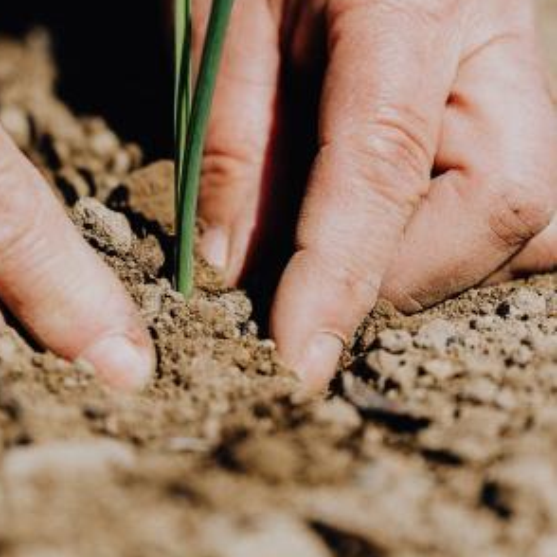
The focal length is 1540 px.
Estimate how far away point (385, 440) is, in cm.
27.3
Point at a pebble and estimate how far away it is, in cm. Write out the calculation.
Pixel: (65, 459)
Edge pixels: (2, 465), (133, 451)
Size in pixels = √((133 - 2)² + (465 - 451)²) = 132 px
Actual size ≈ 2.2 cm
Distance = focal length · actual size / size in pixels = 1540 · 2.2 / 132 = 25.7 cm
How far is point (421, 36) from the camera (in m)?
0.34
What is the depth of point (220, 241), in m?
0.35
